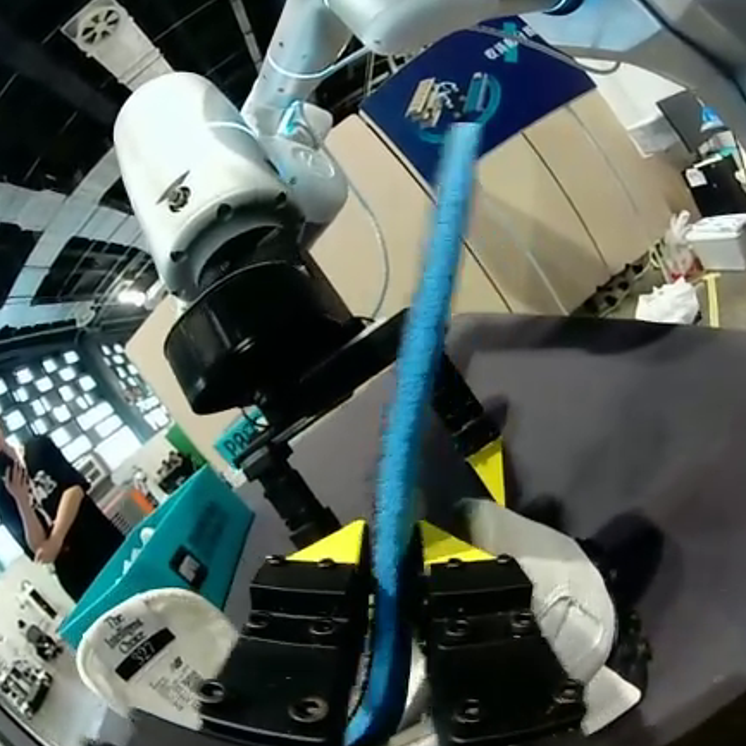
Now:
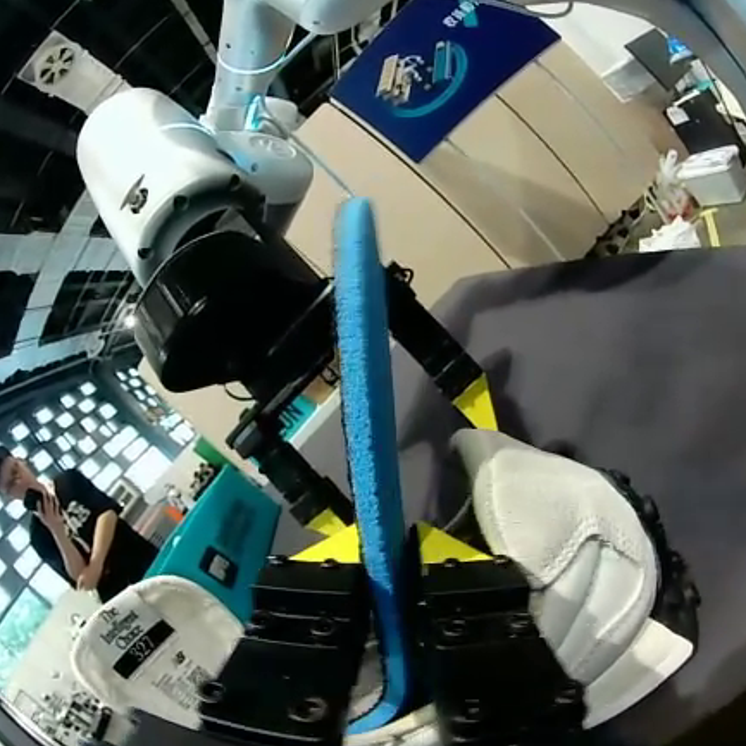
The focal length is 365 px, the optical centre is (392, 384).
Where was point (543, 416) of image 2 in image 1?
[534, 467]
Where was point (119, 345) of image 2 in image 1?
[109, 319]
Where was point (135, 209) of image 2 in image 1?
[174, 207]
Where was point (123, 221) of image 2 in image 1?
[158, 216]
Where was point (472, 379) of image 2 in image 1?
[489, 441]
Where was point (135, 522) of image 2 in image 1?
[99, 500]
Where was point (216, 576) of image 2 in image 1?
[185, 576]
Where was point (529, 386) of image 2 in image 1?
[523, 436]
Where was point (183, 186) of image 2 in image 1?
[229, 195]
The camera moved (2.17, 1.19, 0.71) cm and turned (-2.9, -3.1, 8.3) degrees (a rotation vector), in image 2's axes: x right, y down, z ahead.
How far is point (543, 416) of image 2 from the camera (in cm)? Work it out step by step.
Same point in image 1: (534, 467)
Lens distortion: too large to triangulate
Depth by eye ~ 27.4 cm
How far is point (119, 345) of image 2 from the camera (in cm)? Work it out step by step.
Same point in image 1: (109, 319)
Lens distortion: too large to triangulate
Depth by eye ~ 579.0 cm
